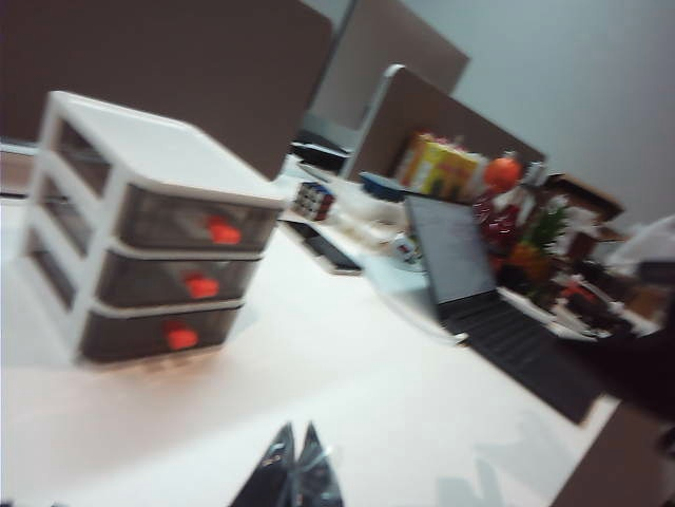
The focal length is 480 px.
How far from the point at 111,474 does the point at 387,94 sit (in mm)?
928

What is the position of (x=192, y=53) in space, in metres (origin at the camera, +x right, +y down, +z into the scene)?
(-0.224, -0.292, 0.699)

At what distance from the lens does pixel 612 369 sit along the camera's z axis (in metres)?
0.35

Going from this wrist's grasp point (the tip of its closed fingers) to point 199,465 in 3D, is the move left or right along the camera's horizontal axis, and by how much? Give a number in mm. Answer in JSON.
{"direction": "left", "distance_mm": 89}

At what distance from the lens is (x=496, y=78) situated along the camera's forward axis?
2025mm

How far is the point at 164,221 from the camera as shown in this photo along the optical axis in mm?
327

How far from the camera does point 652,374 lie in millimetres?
345

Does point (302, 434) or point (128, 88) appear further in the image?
point (128, 88)

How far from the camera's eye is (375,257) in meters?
0.92

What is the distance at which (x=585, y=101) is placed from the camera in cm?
190.4

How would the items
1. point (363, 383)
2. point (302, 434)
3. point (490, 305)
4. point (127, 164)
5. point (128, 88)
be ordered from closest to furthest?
point (127, 164) → point (302, 434) → point (363, 383) → point (128, 88) → point (490, 305)

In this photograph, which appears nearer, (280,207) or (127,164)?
(127,164)

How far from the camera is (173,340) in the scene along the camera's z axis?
0.38 m

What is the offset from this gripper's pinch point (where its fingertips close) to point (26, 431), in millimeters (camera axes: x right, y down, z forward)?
(-183, 68, 193)

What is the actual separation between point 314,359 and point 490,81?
6.121 feet

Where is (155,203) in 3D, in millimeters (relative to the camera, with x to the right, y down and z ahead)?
(-126, -34, 316)

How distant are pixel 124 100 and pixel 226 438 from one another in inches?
20.63

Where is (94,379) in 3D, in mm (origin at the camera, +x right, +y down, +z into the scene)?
(-182, 90, 348)

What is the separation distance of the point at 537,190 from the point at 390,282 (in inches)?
18.70

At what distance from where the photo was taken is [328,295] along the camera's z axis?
0.66 metres

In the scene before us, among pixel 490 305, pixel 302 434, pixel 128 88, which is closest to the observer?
pixel 302 434

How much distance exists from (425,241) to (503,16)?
63.67 inches

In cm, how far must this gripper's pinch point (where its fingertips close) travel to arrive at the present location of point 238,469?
27.0

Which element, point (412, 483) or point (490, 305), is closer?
point (412, 483)

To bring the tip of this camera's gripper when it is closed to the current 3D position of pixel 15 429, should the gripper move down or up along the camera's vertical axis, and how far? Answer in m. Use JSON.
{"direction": "down", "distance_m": 0.066}

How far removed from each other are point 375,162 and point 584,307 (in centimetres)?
63.3

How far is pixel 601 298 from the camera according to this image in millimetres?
1197
